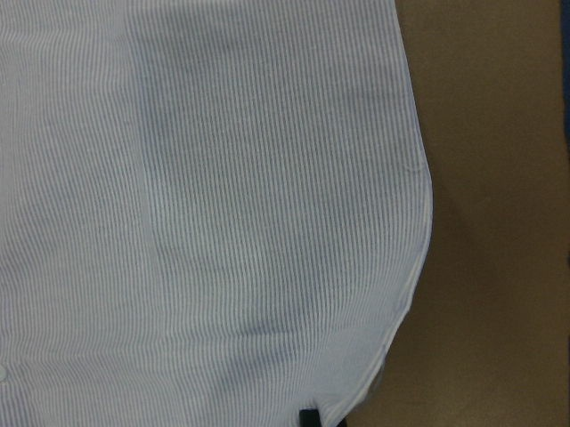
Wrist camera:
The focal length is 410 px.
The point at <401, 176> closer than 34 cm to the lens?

yes

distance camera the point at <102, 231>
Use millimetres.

It's about 239 mm away.

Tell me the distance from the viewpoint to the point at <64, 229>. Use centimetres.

Roughly 24.3 cm.

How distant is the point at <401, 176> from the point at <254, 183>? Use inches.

Best guess: 3.1 in.

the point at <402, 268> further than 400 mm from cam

no

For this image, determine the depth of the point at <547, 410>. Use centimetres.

21.0 cm from the camera.

